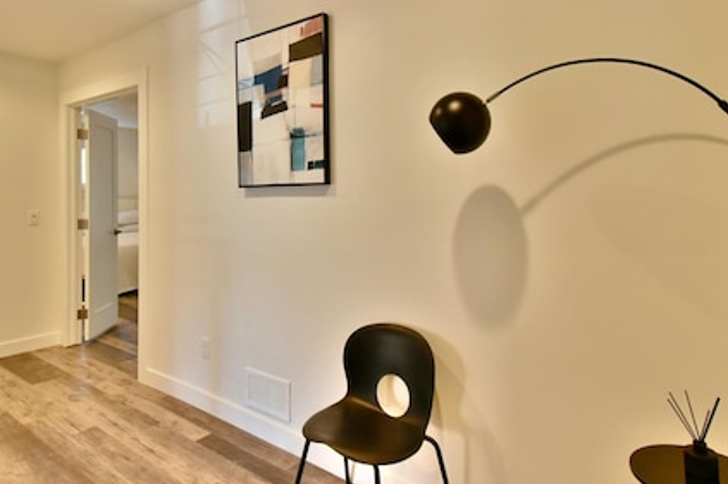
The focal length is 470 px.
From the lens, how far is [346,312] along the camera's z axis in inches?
88.5

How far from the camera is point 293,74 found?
2273 millimetres

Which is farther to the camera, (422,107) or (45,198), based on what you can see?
(45,198)

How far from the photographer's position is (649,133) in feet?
4.86

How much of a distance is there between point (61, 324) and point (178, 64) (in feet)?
8.89

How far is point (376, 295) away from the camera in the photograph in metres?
2.13

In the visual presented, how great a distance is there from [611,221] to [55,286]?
14.4 feet

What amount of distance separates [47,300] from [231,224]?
8.34 feet

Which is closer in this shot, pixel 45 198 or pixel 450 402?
pixel 450 402

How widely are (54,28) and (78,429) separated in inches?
105

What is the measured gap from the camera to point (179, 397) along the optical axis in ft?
10.2

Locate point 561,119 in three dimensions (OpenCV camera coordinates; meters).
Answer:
(0.67, -0.42, 1.62)

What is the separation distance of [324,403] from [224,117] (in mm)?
1672

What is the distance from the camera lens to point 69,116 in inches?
153

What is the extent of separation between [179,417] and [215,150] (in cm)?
163

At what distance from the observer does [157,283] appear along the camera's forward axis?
126 inches

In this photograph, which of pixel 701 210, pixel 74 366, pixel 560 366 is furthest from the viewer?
pixel 74 366

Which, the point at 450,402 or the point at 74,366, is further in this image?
the point at 74,366

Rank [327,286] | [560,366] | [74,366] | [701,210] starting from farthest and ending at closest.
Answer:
1. [74,366]
2. [327,286]
3. [560,366]
4. [701,210]

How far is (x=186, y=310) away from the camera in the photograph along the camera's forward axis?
9.92 ft

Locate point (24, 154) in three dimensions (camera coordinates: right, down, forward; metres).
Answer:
(-2.92, -0.76, 3.78)

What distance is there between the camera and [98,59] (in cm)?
351

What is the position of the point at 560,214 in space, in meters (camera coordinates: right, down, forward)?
(0.66, -0.10, 1.65)
